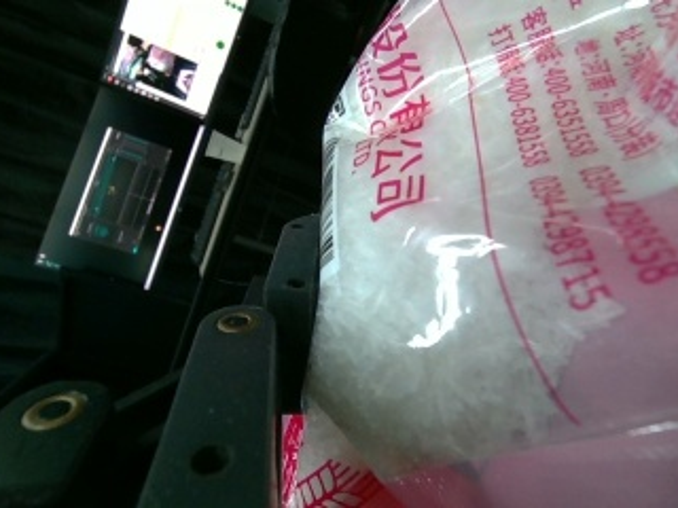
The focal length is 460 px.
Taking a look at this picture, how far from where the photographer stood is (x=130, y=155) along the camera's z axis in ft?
4.833

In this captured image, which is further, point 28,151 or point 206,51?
point 28,151

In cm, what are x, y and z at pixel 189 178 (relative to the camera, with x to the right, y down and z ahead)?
(-48.7, -24.6, 152.2)

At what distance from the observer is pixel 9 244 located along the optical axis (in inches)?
74.16

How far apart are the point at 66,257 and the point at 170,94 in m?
0.613

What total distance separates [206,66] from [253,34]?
194mm

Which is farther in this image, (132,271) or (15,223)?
(15,223)

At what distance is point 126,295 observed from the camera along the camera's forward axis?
163.8 cm

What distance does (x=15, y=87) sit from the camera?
6.005 feet

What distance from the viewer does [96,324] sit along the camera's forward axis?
1.634 meters

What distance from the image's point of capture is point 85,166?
57.52 inches

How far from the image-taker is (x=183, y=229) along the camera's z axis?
5.069 feet

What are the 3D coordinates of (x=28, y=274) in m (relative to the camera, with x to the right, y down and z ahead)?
(-1.263, 0.082, 1.904)

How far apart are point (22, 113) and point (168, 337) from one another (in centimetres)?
108.4

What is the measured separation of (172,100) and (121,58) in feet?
0.629

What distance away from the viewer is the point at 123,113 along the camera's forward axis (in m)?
1.464
